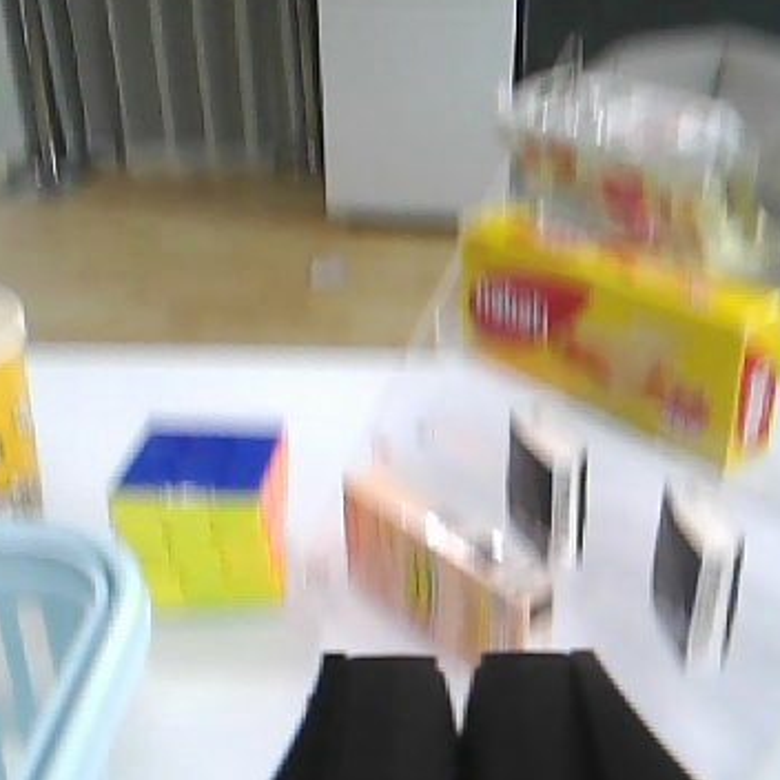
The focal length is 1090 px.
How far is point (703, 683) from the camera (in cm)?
62.2
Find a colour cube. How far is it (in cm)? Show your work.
Position in the image: (202, 493)
Endpoints: (198, 430), (201, 605)
Span in pixels = sqrt((201 - 198)^2 + (605 - 430)^2) = 175 px
Physical span: about 10.7 cm
Distance from the camera = focal length * physical span / span in pixels = 1090 * 10.7 / 175 = 66.6 cm
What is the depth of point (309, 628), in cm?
65.7
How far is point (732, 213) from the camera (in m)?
0.550
